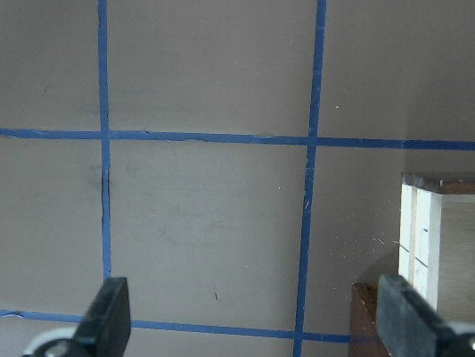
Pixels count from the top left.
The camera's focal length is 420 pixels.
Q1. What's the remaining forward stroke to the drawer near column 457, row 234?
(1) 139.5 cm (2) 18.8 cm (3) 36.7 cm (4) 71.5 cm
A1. (2) 18.8 cm

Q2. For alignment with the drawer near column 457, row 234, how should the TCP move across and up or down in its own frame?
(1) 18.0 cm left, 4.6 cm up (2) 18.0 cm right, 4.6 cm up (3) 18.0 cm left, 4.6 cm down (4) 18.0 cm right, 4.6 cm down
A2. (4) 18.0 cm right, 4.6 cm down

